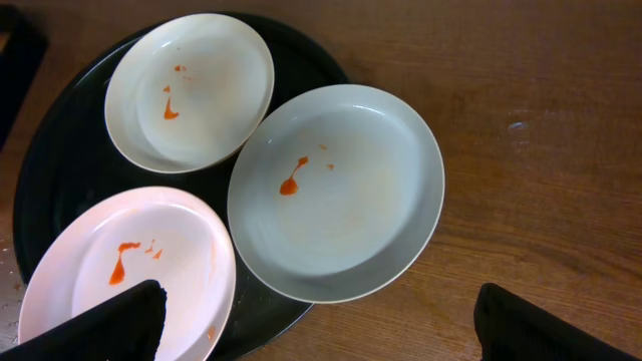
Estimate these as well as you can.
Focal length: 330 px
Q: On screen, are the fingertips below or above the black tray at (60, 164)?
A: below
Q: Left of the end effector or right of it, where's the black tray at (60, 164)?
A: left
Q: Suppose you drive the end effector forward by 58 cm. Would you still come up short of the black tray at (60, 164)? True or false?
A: false
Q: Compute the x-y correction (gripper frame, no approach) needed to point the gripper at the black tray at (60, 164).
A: 28.7 cm left; 6.2 cm down
